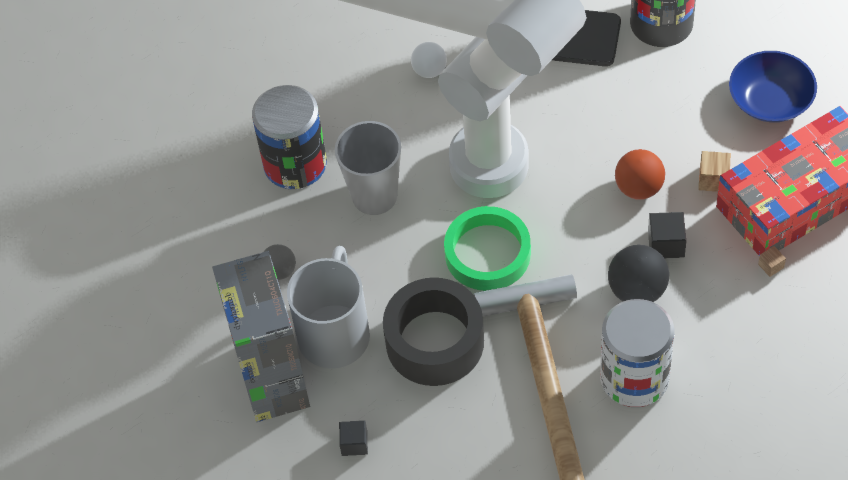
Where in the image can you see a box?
(789, 185)

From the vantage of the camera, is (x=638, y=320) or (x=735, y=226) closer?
(x=638, y=320)

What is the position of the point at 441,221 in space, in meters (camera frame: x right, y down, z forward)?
(0.020, -0.021, 2.215)

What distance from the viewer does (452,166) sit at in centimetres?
221.6

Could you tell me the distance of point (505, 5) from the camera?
6.389ft

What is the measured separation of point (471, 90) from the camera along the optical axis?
6.765 ft

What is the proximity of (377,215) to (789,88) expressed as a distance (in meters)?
0.505

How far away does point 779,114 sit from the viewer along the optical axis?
226.1 centimetres

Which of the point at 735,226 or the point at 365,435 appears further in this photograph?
the point at 735,226

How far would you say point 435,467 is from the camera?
6.737 feet

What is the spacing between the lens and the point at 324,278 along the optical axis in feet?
6.922

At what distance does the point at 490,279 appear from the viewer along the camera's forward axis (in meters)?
2.143

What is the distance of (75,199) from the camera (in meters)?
2.259

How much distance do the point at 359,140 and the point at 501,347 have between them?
0.937 ft

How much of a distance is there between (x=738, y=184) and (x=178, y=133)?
2.155 ft

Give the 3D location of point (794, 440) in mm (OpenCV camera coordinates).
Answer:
(388, 210, 2047)

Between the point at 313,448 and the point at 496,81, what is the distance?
434 mm

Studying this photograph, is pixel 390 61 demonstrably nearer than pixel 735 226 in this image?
No
